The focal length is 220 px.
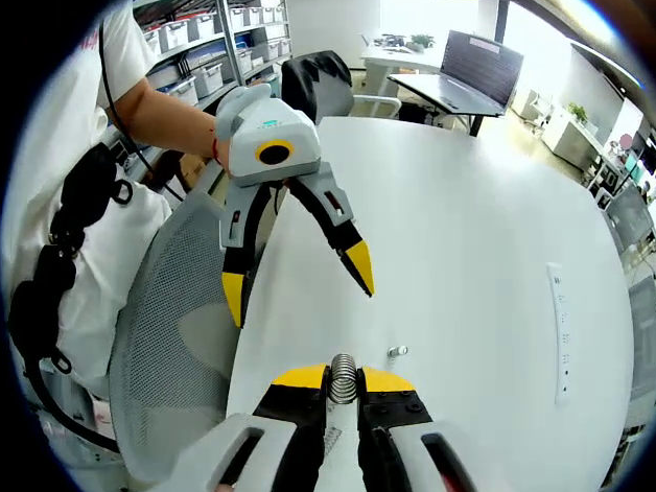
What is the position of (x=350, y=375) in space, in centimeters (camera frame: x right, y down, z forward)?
(1.1, 6.7, 10.0)

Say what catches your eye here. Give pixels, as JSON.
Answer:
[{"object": "mesh office chair", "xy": [170, 340]}]

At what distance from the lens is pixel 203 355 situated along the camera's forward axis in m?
0.27

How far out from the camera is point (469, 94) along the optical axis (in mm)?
499

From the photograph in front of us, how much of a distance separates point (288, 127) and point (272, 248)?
0.25 meters

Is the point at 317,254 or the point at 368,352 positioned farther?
the point at 317,254

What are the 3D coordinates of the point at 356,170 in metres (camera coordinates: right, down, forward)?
(0.059, -0.159, 0.447)

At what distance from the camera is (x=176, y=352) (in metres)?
0.23

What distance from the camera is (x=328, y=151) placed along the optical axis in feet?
1.61

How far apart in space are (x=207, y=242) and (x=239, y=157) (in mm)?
202

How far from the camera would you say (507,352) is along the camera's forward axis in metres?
0.23

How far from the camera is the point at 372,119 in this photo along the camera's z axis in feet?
1.88

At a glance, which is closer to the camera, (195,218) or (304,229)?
(195,218)

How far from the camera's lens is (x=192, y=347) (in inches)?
10.09

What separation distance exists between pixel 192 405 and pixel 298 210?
38.0 cm

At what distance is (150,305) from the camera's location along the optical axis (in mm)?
218

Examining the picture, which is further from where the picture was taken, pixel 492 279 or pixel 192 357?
pixel 492 279

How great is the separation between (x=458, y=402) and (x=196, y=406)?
382 millimetres
